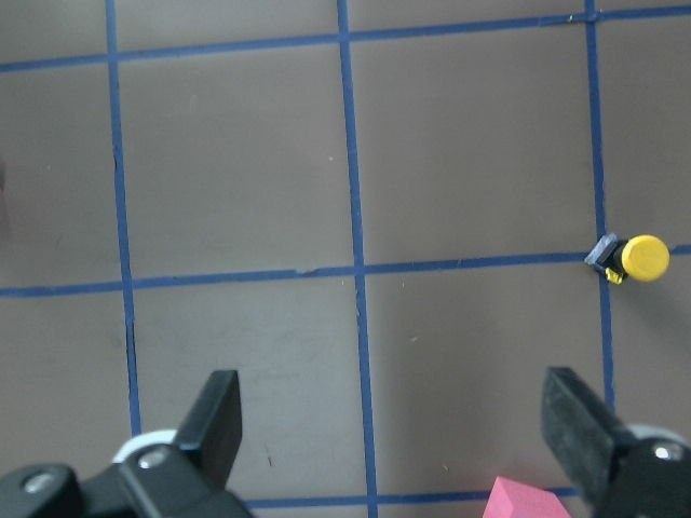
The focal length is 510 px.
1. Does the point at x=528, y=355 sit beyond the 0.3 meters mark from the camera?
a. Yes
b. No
a.
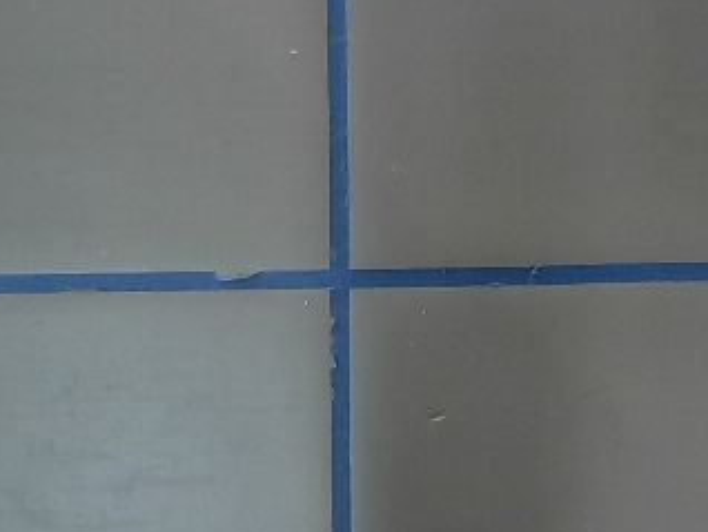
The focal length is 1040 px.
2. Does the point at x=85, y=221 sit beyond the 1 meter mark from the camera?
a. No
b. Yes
a.
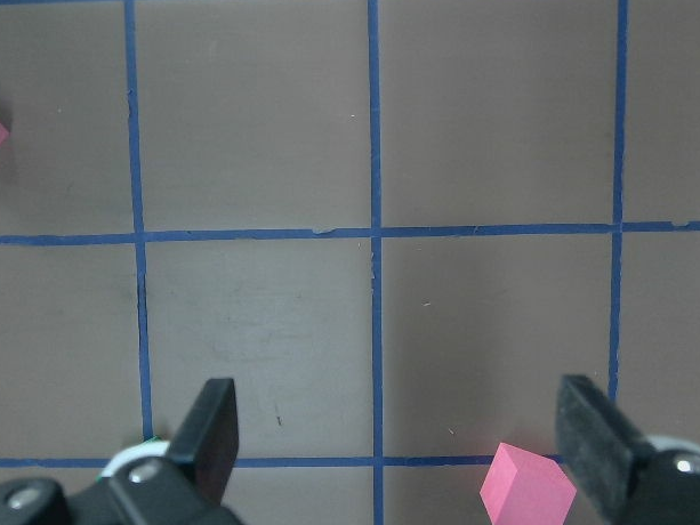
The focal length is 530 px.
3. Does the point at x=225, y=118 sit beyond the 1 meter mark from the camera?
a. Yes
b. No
b.
